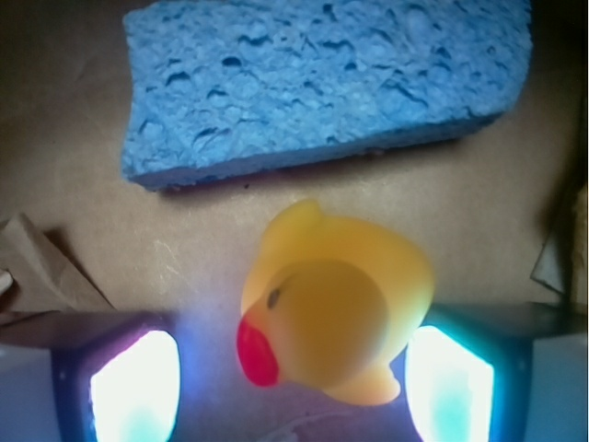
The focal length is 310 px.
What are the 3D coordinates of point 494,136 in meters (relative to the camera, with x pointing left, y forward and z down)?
(-0.051, 0.069, -0.021)

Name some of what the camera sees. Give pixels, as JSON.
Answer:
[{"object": "yellow duck", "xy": [335, 309]}, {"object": "blue sponge", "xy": [323, 83]}]

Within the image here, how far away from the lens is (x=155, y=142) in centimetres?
6.1

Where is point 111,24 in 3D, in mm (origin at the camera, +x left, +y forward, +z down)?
(45, 76, -54)

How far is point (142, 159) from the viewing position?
0.201ft

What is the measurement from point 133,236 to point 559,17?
12.8 centimetres

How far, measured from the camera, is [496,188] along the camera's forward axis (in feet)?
0.222

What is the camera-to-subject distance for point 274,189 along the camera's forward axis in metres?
0.070

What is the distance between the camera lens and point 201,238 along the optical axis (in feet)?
0.231

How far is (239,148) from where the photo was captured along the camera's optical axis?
6.0cm

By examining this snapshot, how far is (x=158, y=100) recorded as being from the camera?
2.42 inches

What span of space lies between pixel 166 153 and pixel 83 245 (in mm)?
33

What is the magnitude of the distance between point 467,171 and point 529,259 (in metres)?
0.025

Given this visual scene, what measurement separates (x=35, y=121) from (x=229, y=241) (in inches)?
2.45

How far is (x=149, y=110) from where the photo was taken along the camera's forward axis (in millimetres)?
61
